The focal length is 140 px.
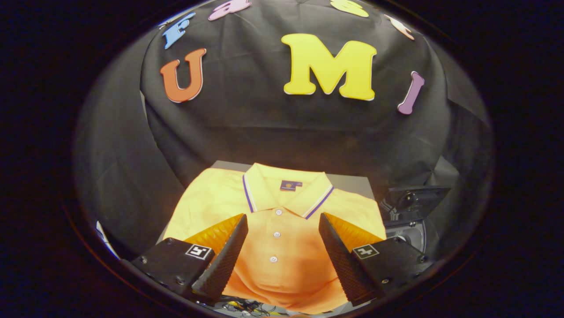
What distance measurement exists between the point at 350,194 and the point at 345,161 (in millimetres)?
501

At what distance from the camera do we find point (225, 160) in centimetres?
73.7

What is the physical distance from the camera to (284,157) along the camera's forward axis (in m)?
0.70

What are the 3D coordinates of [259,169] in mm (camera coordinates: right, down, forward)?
(-47, 25, 287)

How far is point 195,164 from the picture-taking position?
777mm

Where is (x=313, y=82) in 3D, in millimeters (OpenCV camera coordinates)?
(113, -325, 444)

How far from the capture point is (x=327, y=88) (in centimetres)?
45.3

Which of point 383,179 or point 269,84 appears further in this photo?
point 383,179

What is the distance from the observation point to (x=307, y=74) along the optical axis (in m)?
0.42

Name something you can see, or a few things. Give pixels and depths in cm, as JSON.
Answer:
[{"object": "grey table", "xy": [352, 181], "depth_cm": 27.5}]

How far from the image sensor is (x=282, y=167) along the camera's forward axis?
2.445 feet

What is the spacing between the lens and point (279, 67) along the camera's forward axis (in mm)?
411

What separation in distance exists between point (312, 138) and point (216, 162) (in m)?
0.43

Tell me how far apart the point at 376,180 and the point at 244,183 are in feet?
2.85

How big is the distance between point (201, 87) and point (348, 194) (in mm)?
681

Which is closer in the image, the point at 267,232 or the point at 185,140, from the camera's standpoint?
the point at 267,232

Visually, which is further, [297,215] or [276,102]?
[276,102]

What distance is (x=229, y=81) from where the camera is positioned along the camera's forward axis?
45.3 centimetres
